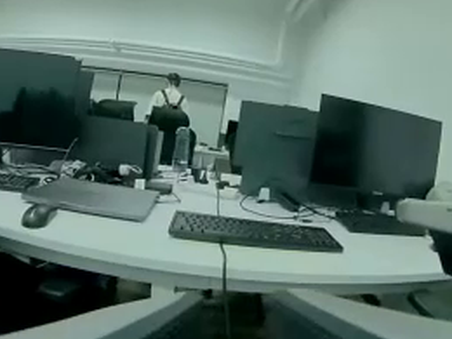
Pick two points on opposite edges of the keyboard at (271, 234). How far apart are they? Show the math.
Actual span ≈ 44.0 cm
Endpoints: (171, 223), (339, 243)
Span in the image = √((339 − 171)² + (243 − 223)²) = 169 px
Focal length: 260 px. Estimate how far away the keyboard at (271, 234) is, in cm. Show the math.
Distance from the camera = focal length × actual span ÷ span in the image = 260 × 44.0 ÷ 169 = 67.7 cm
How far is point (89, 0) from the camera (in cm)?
319.8
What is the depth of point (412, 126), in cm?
100.8
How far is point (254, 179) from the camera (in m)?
1.076
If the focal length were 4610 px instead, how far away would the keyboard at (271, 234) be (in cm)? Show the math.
Distance from the camera = focal length × actual span ÷ span in the image = 4610 × 44.0 ÷ 169 = 1200.2 cm
